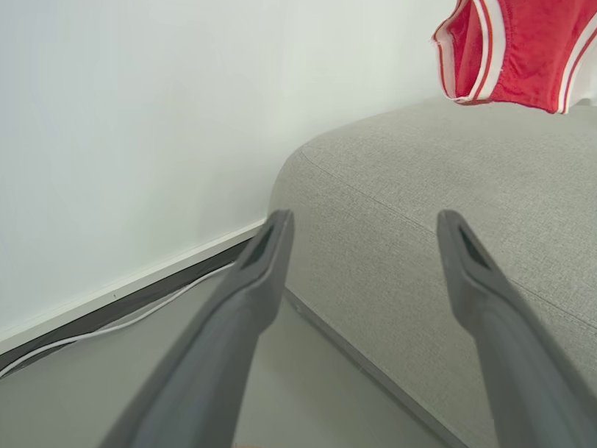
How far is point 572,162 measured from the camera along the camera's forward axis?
402mm

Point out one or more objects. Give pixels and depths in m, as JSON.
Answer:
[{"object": "seat", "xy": [507, 228], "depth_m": 0.329}]

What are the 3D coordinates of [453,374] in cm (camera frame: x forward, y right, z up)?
(34.9, 15.5, -15.2)

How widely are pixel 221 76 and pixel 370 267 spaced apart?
334 millimetres

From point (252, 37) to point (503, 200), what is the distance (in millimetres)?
398

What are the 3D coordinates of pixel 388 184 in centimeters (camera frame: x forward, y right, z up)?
(39.8, 10.2, 4.5)

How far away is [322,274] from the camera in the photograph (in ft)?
1.51

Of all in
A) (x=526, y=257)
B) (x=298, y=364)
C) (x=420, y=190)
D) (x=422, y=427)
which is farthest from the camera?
(x=298, y=364)

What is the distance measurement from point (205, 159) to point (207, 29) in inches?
7.24

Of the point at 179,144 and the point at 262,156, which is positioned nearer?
the point at 179,144

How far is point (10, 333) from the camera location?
49.1 cm

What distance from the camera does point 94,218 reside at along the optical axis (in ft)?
1.63

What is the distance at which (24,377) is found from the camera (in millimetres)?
503

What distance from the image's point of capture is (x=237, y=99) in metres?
0.55

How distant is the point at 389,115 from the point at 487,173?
0.22 meters

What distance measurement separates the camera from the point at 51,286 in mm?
504

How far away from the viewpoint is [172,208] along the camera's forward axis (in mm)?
572

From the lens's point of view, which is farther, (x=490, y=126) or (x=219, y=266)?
(x=219, y=266)
